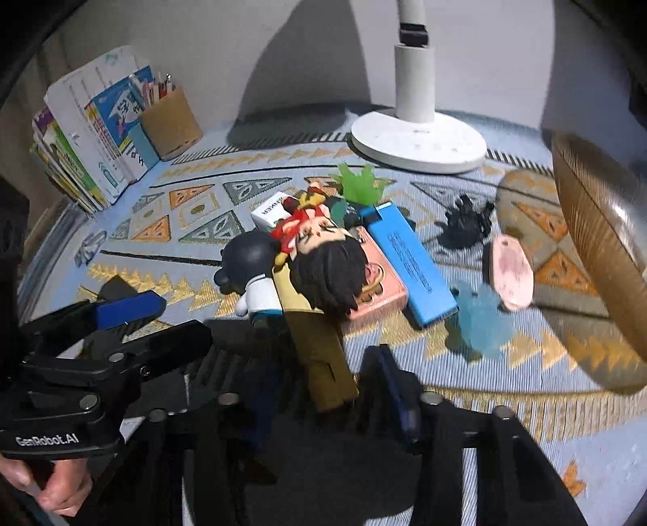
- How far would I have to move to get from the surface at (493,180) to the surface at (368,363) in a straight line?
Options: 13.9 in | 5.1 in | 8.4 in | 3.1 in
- 8.4 in
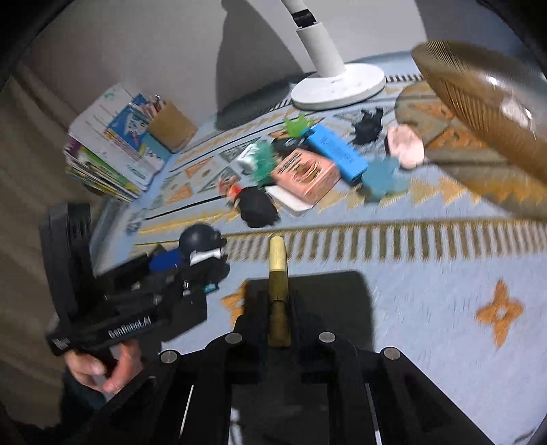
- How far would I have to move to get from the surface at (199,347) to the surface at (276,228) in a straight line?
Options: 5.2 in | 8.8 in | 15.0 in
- 5.2 in
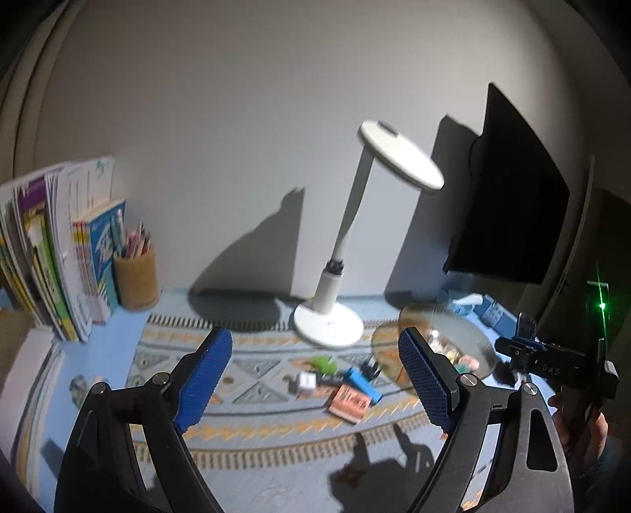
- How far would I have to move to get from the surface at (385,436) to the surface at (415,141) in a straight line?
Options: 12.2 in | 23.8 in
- 23.8 in
